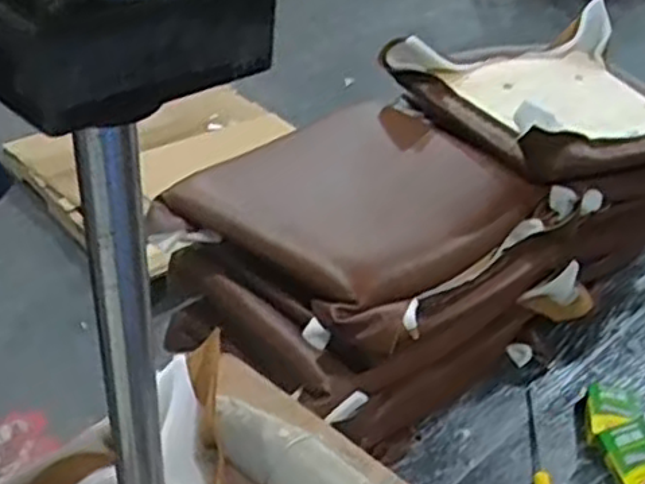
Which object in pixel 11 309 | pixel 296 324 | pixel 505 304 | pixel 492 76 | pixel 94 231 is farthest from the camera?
pixel 11 309

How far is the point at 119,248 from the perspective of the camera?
0.931ft

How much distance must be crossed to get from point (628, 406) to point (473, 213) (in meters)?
0.385

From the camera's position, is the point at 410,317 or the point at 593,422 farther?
the point at 593,422

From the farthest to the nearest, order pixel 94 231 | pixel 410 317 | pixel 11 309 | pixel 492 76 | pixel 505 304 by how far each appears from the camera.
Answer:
1. pixel 11 309
2. pixel 492 76
3. pixel 505 304
4. pixel 410 317
5. pixel 94 231

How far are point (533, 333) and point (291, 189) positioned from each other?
0.483 meters

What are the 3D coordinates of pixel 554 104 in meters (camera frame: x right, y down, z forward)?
(0.395, -0.234, 1.396)

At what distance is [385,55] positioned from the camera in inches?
59.12

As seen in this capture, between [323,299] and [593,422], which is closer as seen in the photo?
[323,299]

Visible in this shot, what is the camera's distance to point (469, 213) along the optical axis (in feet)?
3.991

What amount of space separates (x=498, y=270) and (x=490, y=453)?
27.8 centimetres

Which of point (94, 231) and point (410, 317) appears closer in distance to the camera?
point (94, 231)

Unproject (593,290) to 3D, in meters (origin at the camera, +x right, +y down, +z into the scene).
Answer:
(0.491, 0.088, 1.475)

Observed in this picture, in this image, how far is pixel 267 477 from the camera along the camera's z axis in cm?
74.2

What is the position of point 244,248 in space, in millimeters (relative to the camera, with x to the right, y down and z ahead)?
(-115, 10, 1228)

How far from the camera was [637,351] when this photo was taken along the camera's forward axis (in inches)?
56.01

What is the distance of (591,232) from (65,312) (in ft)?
4.790

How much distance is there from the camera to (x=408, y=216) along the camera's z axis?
4.213ft

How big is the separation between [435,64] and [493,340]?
1.620ft

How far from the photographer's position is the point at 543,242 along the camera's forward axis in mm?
1286

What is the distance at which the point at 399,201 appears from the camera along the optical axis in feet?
4.302

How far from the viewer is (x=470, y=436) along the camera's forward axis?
1256 mm

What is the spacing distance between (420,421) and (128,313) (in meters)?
1.021
